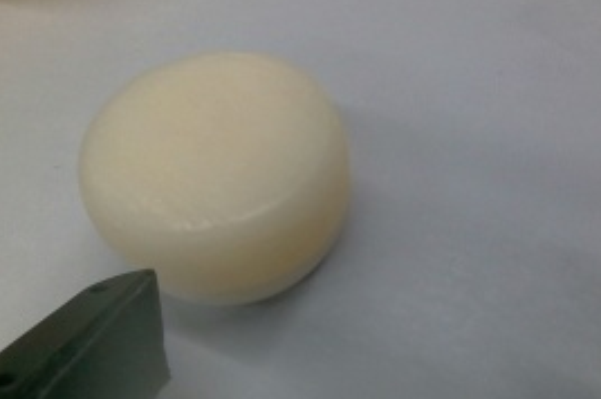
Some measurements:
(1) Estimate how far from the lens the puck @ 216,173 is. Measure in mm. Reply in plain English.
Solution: From where the picture was taken, the puck @ 216,173 is about 110mm away.
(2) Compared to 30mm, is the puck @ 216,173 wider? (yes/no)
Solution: Yes
